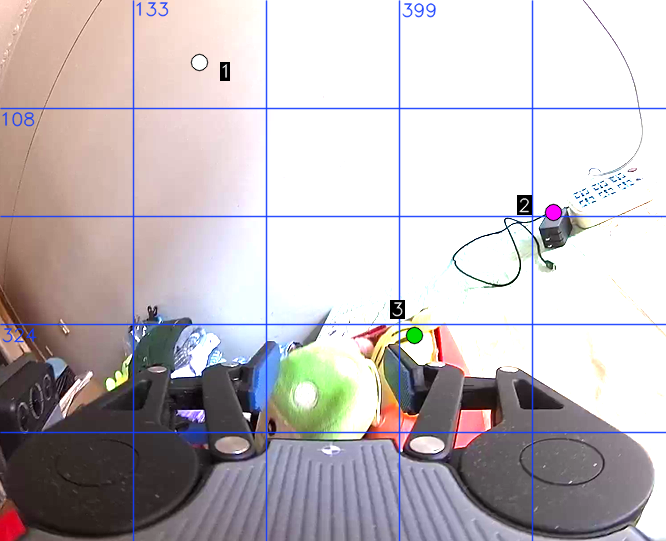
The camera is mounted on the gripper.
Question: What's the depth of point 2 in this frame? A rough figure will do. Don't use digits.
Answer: Four hundred seventy-two millimetres.

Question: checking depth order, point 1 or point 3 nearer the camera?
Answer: Point 3.

